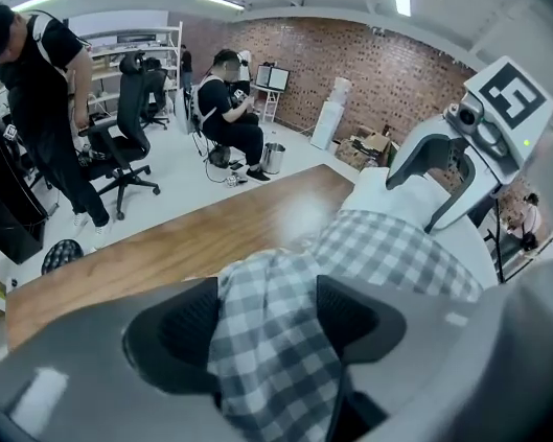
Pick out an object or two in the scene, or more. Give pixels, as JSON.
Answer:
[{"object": "pillowcase", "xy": [276, 347]}]

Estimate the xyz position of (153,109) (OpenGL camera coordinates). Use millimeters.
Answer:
(-1753, 1564, -1553)

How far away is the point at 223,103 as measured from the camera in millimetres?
1041

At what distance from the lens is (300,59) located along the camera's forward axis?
2.099 meters

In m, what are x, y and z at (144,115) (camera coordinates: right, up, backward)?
(-1.984, 1.557, -1.626)

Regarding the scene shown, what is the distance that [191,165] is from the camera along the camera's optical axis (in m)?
1.470

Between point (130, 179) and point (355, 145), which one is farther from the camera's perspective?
point (355, 145)

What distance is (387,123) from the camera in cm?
202.6

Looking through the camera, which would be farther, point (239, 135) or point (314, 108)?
point (314, 108)

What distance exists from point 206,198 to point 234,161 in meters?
0.659

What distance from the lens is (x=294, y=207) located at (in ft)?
1.235

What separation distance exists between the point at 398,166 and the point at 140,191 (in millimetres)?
1614

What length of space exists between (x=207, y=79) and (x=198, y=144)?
37.18 inches

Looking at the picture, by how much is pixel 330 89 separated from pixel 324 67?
43.0 centimetres

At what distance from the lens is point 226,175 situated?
4.935ft

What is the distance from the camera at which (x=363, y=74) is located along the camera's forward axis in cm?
177.8

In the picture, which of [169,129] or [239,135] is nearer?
[239,135]

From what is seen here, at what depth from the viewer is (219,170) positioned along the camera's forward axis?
1.521 metres
